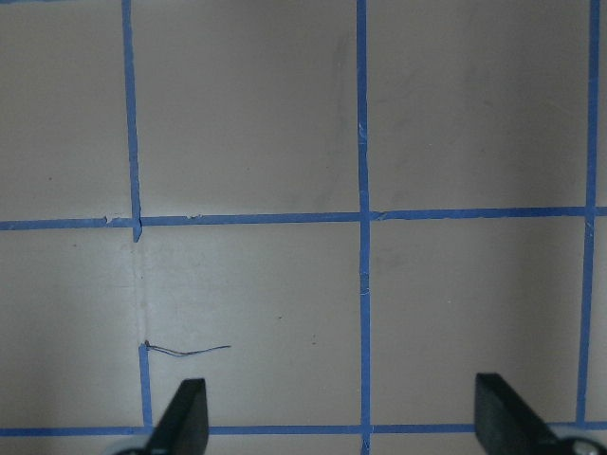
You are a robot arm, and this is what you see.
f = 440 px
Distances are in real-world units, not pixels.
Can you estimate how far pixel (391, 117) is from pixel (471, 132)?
They're about 8.6 centimetres apart.
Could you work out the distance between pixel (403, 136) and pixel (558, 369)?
About 30.9 centimetres, straight-line.
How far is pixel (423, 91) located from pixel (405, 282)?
About 20.4 centimetres apart.
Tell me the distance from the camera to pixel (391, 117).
It's roughly 46.0 centimetres from the lens.
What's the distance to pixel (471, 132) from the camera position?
46.0 centimetres.
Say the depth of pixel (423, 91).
It's about 45.7 centimetres away.
